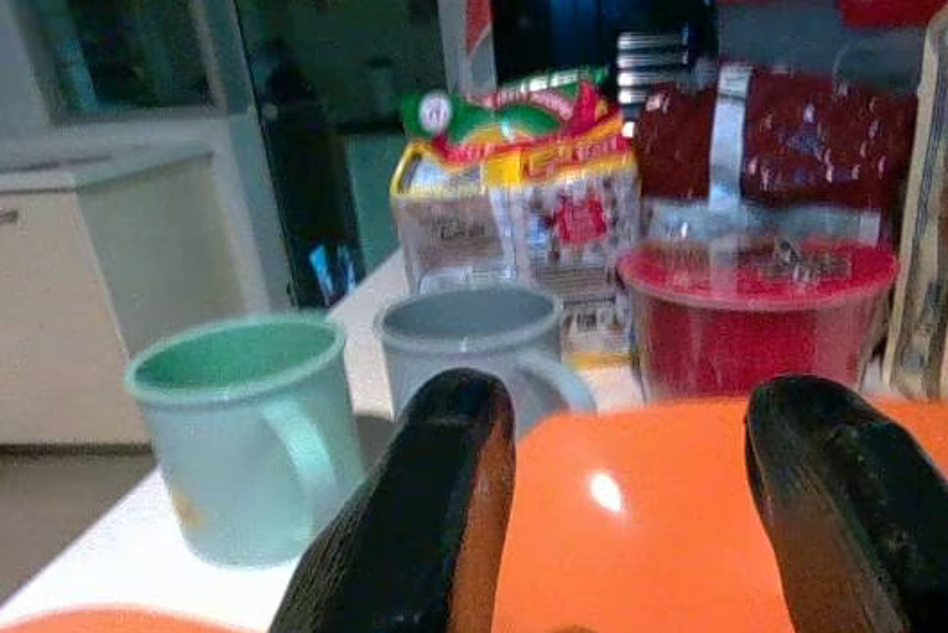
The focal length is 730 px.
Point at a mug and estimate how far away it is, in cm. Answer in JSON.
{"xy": [244, 397], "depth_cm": 25.7}
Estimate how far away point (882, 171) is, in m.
0.370
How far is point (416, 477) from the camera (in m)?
0.070
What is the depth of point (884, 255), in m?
0.338
